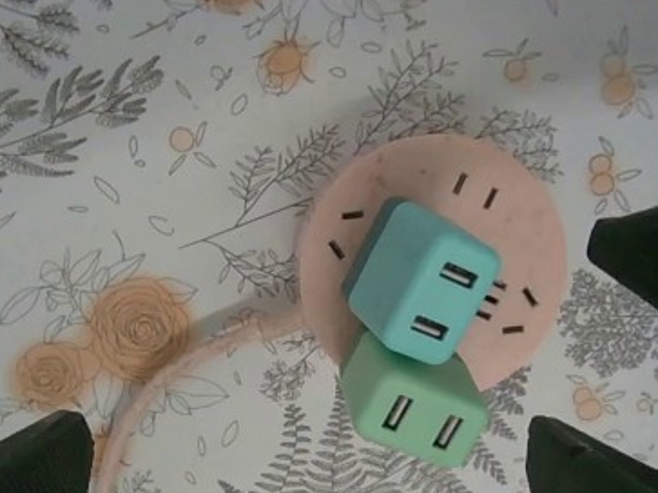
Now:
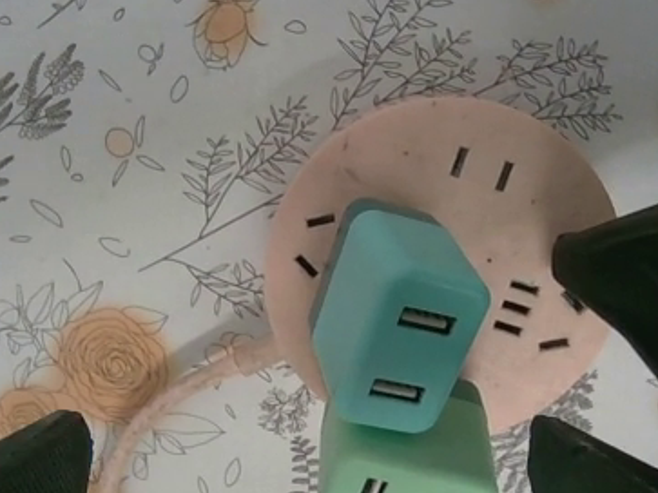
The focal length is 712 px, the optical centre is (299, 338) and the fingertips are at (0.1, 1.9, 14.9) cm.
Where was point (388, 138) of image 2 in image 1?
[412, 158]
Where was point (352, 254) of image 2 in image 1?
[396, 229]
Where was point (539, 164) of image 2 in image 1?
[514, 193]
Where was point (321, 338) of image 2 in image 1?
[359, 295]
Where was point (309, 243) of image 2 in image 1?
[341, 232]
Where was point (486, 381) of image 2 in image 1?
[464, 355]
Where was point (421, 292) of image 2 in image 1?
[459, 253]
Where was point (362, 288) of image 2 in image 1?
[408, 251]
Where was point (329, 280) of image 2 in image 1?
[368, 253]
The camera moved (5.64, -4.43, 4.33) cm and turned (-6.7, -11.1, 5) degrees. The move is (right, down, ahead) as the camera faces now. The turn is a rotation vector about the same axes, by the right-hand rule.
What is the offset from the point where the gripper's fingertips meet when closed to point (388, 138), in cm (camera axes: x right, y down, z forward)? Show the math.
Match in image 1: (412, 158)
Lens distortion: small
Without the rotation = (412, 158) rotated by (6.7, 11.1, -5) degrees = (546, 38)
Disparity in x = 546 - 388 = 158 px
Pixels from centre = 546 - 299 = 247 px
Depth = (focal length * move right - pixels from centre * move ahead) / disparity = (712 * 5.64 - 247 * 4.33) / 158 = (4015.68 - 1069.51) / 158 = 2946.17 / 158 = 18.6 cm
Right of the camera = (x - centre x) * depth / focal length = (388 - 299) * 18.6 / 712 = 2.3 cm
Down from the camera = (y - centre y) * depth / focal length = (138 - 338) * 18.6 / 712 = -5.2 cm
Offset = (right, down, depth) - fingertips = (2.3, -5.2, 18.6) - (0.1, 1.9, 14.9) = (2.2, -7.1, 3.7) cm
Would closing now pinch that exact spot? no
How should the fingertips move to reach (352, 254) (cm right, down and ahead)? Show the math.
Match in image 1: (396, 229)
Lens distortion: small
Without the rotation = (396, 229) rotated by (6.7, 11.1, -5) degrees = (532, 119)
Disparity in x = 532 - 352 = 180 px
Pixels from centre = 532 - 299 = 233 px
Depth = (focal length * move right - pixels from centre * move ahead) / disparity = (712 * 5.64 - 233 * 4.33) / 180 = (4015.68 - 1008.89) / 180 = 3006.79 / 180 = 16.7 cm
Right of the camera = (x - centre x) * depth / focal length = (352 - 299) * 16.7 / 712 = 1.2 cm
Down from the camera = (y - centre y) * depth / focal length = (254 - 338) * 16.7 / 712 = -2.0 cm
Offset = (right, down, depth) - fingertips = (1.2, -2.0, 16.7) - (0.1, 1.9, 14.9) = (1.1, -3.9, 1.8) cm
Would closing now pinch that exact spot? no
